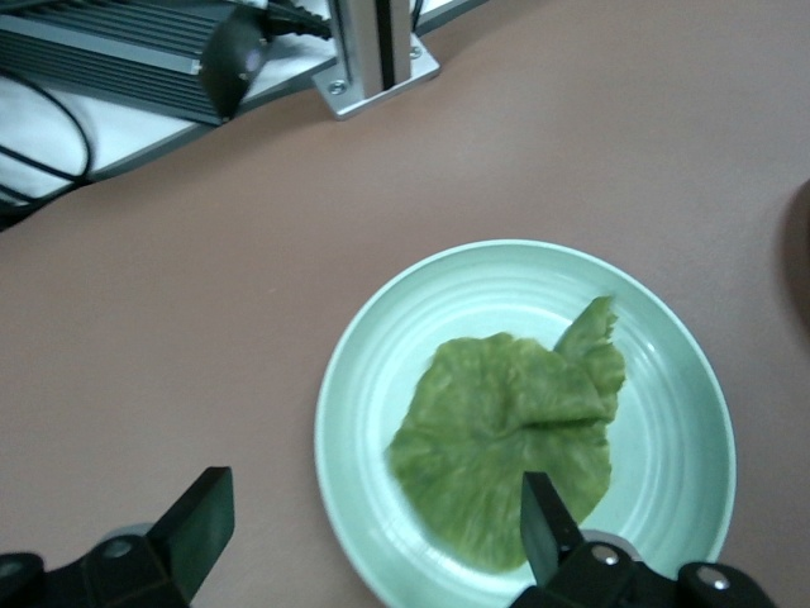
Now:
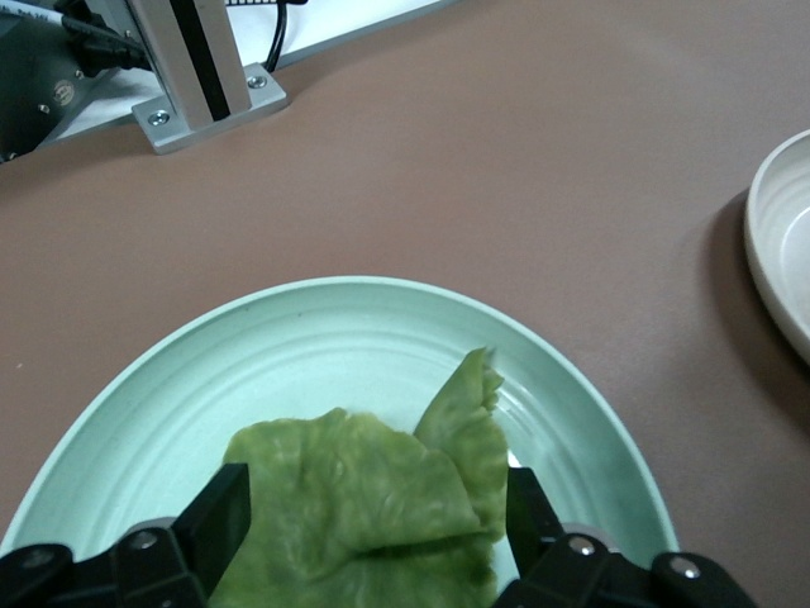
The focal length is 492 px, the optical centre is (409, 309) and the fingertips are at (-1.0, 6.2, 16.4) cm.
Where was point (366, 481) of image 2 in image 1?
[533, 382]
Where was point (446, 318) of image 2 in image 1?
[579, 272]
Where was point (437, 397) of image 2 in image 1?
[571, 327]
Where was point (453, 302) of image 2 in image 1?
[586, 261]
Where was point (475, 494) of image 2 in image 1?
[600, 393]
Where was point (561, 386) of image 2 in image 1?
[658, 323]
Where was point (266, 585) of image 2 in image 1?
[466, 439]
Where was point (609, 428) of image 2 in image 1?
[693, 355]
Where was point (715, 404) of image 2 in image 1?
[771, 343]
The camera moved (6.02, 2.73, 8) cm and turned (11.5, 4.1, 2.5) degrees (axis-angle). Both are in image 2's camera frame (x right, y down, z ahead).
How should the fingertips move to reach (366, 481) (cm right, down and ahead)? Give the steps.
Match in image 1: (533, 382)
Lens distortion: small
With the camera's turn undone = (533, 382) rotated by (-11.5, -4.1, -2.5) degrees = (507, 480)
Disparity in x = 507 - 366 = 141 px
Pixels from centre = 507 - 409 = 98 px
Depth = (focal length * move right - pixels from centre * move ahead) / disparity = (492 * 6.02 - 98 * 8) / 141 = (2961.84 - 784) / 141 = 2177.84 / 141 = 15.4 cm
Right of the camera = (x - centre x) * depth / focal length = (366 - 409) * 15.4 / 492 = -1.3 cm
Down from the camera = (y - centre y) * depth / focal length = (481 - 309) * 15.4 / 492 = 5.4 cm
From the fingertips = (right, down, depth) - fingertips = (-1.3, 5.4, 15.4) - (-1.0, 6.2, 16.4) = (-0.3, -0.8, -1.0) cm
Would the fingertips close on that exact spot? yes
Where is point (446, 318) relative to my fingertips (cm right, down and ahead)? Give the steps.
Match in image 1: (579, 272)
Lens distortion: small
With the camera's turn undone = (579, 272) rotated by (-11.5, -4.1, -2.5) degrees = (541, 364)
Disparity in x = 541 - 446 = 95 px
Pixels from centre = 541 - 409 = 132 px
Depth = (focal length * move right - pixels from centre * move ahead) / disparity = (492 * 6.02 - 132 * 8) / 95 = (2961.84 - 1056) / 95 = 1905.84 / 95 = 20.1 cm
Right of the camera = (x - centre x) * depth / focal length = (446 - 409) * 20.1 / 492 = 1.5 cm
Down from the camera = (y - centre y) * depth / focal length = (318 - 309) * 20.1 / 492 = 0.4 cm
From the fingertips = (right, down, depth) - fingertips = (1.5, 0.4, 20.1) - (-1.0, 6.2, 16.4) = (2.5, -5.8, 3.7) cm
Would the fingertips close on that exact spot? no
